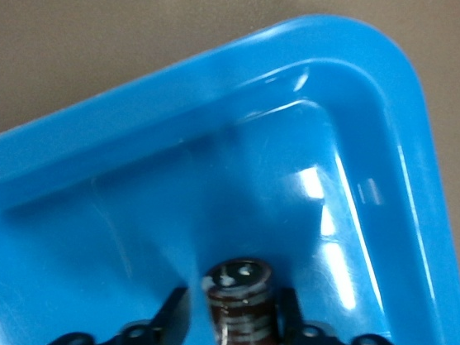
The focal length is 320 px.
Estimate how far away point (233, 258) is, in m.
0.147
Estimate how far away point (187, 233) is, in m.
0.144
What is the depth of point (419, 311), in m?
0.132
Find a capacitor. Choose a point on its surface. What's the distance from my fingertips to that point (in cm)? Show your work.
Where the fingertips would meet: at (234, 316), depth ≈ 16.4 cm
Capacitor: at (238, 286), depth ≈ 13.1 cm
Ahead = object depth − fingertip depth = 13.1 − 16.4 = -3.3 cm
Right of the fingertips ≈ 0.4 cm
Down from the fingertips ≈ -2.5 cm
Distance = √(ahead² + right² + down²) = √((-3.3)² + 0.4² + (-2.5)²) = 4.2 cm
